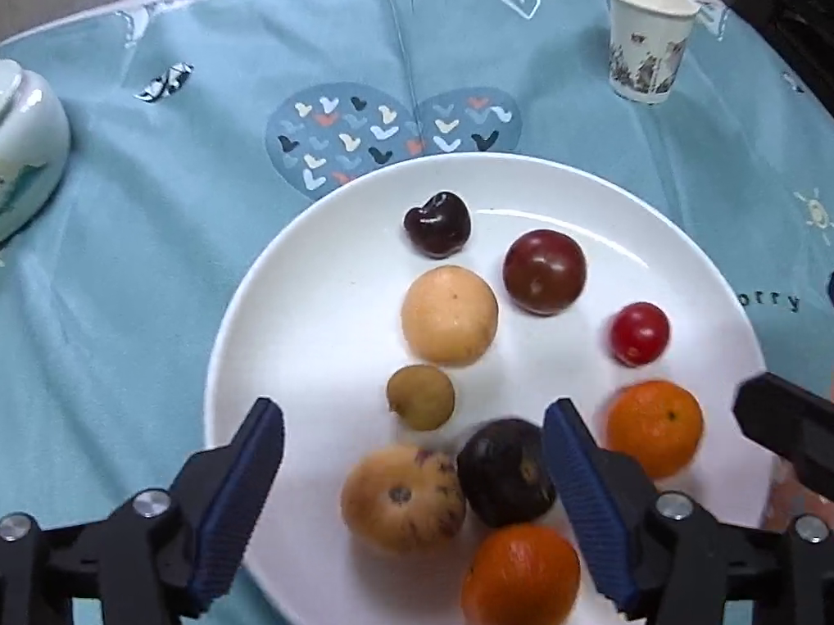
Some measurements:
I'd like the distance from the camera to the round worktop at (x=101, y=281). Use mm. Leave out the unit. 244
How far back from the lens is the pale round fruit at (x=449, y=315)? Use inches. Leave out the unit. 8.2
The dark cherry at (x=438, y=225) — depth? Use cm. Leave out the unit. 24.0
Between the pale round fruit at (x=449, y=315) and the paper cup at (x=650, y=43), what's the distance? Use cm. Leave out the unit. 25.8
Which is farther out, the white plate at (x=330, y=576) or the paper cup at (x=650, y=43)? paper cup
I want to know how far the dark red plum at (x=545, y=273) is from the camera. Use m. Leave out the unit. 0.219
